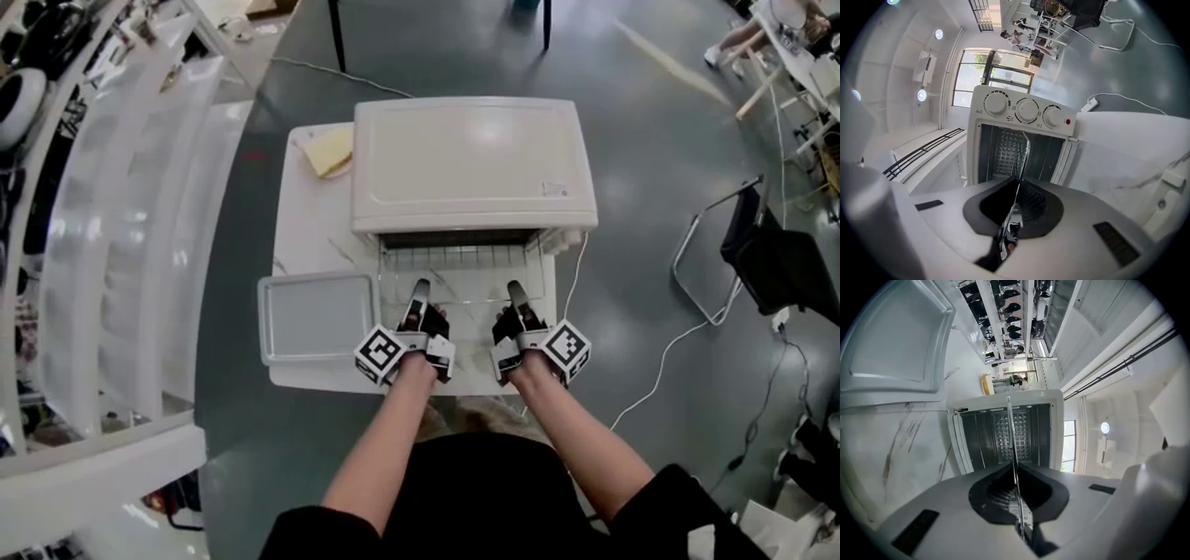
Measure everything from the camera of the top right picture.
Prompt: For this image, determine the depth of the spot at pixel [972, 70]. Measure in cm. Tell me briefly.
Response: The depth of the spot at pixel [972, 70] is 353.4 centimetres.

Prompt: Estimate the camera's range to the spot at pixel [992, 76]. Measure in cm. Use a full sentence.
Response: Seen from the camera, the spot at pixel [992, 76] lies at a depth of 379.4 centimetres.

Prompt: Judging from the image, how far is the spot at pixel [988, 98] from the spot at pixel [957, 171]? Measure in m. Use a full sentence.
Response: The segment joining the spot at pixel [988, 98] and the spot at pixel [957, 171] has a length of 3.986 metres.

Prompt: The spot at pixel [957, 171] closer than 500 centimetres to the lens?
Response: Yep.

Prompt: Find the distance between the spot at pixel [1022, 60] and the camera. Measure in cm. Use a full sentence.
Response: The range from the camera to the spot at pixel [1022, 60] is 355.1 centimetres.

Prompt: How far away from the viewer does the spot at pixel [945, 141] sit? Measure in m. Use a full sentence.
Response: In camera coordinates, the spot at pixel [945, 141] has a depth of 2.205 metres.

